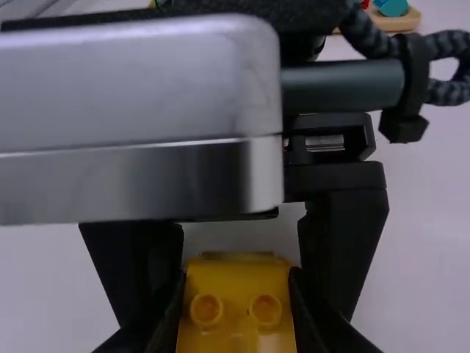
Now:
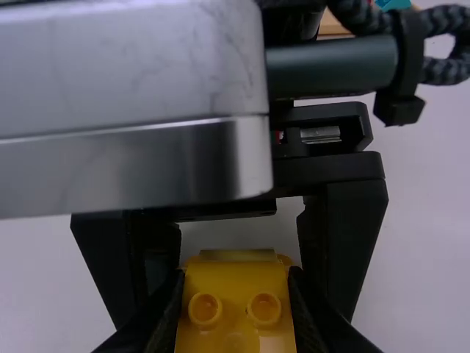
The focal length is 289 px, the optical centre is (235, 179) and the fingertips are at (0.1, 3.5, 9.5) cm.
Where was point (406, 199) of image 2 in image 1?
[405, 204]
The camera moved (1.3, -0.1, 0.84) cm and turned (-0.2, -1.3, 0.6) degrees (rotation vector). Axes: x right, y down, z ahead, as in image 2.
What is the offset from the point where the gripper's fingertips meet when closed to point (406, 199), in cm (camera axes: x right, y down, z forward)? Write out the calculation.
Same point in image 1: (405, 204)
Lens distortion: small
Without the rotation = (405, 204) rotated by (0.2, 1.3, -0.6) degrees = (414, 201)
Disparity in x = 414 - 406 = 8 px, too small to triangulate
Depth by eye ≈ 17.0 cm
Right of the camera = (x - centre x) × depth / focal length = (406 - 235) × 17.0 / 289 = 10.1 cm
Down from the camera = (y - centre y) × depth / focal length = (199 - 179) × 17.0 / 289 = 1.2 cm
From the fingertips = (right, down, depth) - fingertips = (10.1, 1.2, 17.0) - (0.1, 3.5, 9.5) = (10.0, -2.3, 7.5) cm
Between the fingers? no
